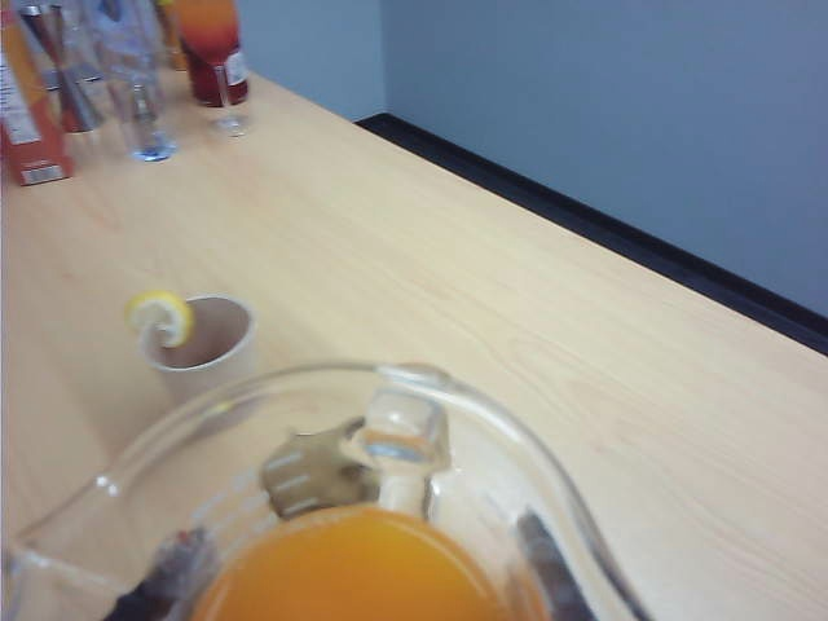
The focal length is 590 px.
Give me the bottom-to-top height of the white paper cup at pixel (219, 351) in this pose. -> 3.7 in.
